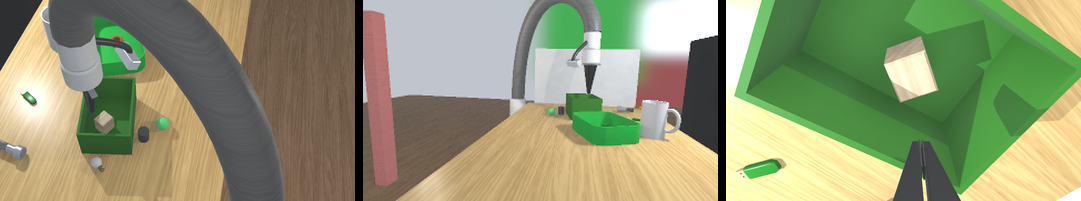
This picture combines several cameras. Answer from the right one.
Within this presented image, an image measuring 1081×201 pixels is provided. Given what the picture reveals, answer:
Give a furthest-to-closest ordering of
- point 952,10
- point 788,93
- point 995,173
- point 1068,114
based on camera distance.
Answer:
point 995,173
point 1068,114
point 952,10
point 788,93

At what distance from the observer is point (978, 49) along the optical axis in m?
0.207

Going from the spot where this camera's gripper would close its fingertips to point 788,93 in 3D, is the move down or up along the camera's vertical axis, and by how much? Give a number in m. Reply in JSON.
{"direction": "up", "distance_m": 0.032}

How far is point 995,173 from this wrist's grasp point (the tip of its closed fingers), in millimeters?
179

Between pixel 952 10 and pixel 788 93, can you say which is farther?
pixel 952 10

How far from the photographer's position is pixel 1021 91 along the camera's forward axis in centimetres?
15.9

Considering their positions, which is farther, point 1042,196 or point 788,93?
point 1042,196

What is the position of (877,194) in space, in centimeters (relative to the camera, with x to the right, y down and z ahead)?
(-3.3, 11.8, 29.8)

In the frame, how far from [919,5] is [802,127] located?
16.9 cm

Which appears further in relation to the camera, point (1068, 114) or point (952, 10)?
point (1068, 114)

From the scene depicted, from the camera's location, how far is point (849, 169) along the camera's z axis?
0.277 meters

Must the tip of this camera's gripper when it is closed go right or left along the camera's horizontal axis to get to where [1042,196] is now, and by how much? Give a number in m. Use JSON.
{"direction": "right", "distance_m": 0.165}

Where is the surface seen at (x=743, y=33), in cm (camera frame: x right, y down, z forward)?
(-13.6, -5.7, 20.2)

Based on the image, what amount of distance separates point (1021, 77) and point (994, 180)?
16.7 cm

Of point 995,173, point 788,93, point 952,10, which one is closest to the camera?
point 788,93

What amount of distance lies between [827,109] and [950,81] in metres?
0.116

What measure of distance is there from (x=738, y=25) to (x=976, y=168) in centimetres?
22.1

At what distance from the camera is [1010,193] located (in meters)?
0.298

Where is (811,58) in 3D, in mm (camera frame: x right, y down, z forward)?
(-79, -36, 205)

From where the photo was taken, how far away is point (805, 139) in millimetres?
256

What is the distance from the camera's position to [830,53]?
20.8 cm

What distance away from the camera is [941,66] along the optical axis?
0.214m

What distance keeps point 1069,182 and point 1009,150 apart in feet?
0.317

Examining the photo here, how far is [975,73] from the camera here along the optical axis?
0.713ft

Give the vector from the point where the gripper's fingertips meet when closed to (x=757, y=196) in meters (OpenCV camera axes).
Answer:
(-0.194, 0.094, 0.155)

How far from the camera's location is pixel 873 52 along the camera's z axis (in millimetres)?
207
